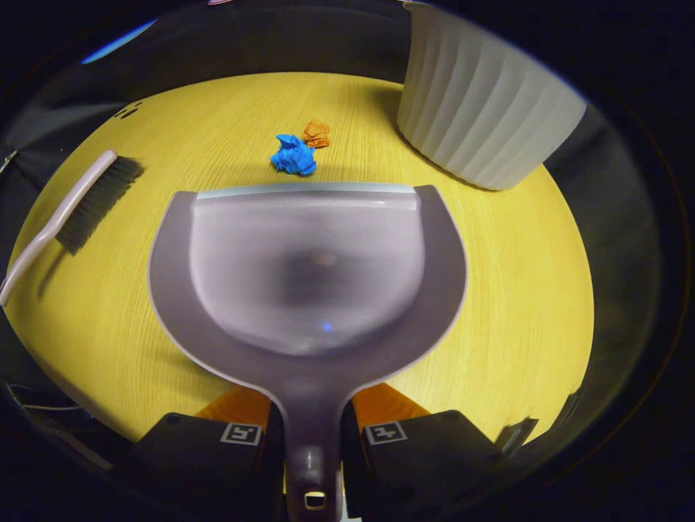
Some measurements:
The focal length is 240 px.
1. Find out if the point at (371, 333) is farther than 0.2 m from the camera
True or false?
false
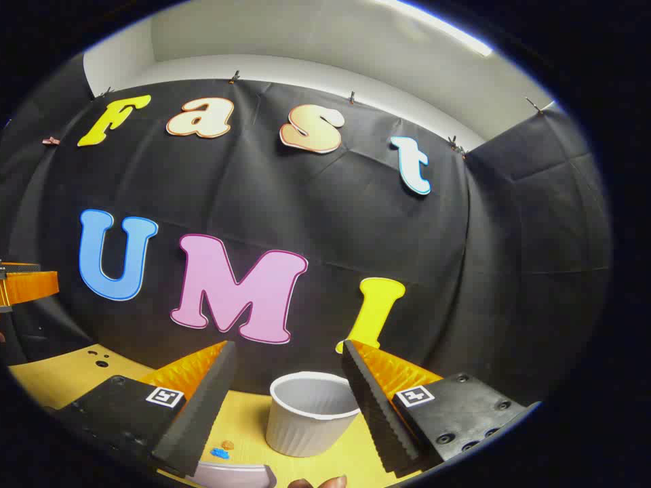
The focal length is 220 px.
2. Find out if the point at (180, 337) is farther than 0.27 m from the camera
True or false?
true
